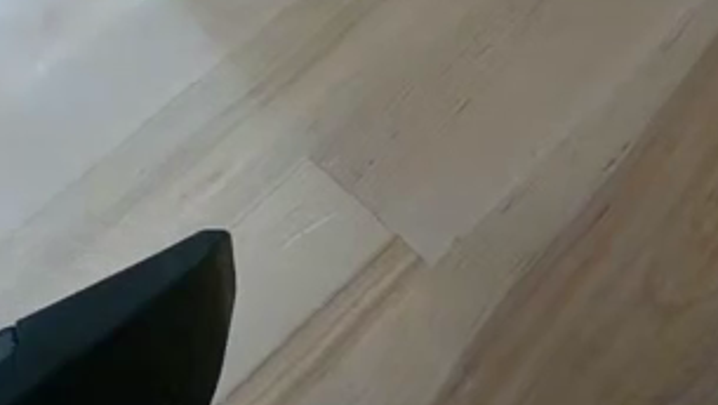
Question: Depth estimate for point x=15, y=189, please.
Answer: 20.4 centimetres

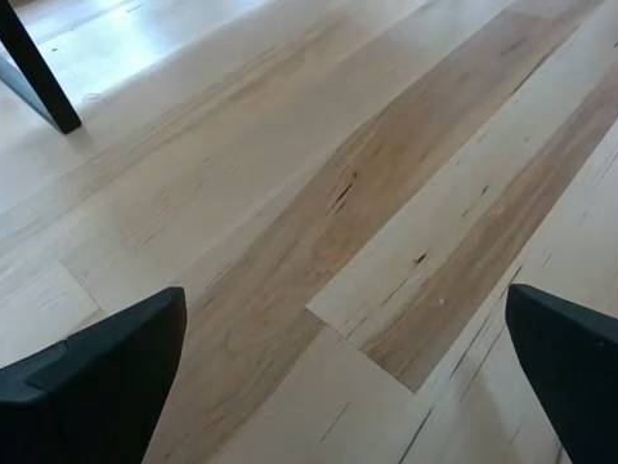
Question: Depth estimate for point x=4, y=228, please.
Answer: 17.8 centimetres

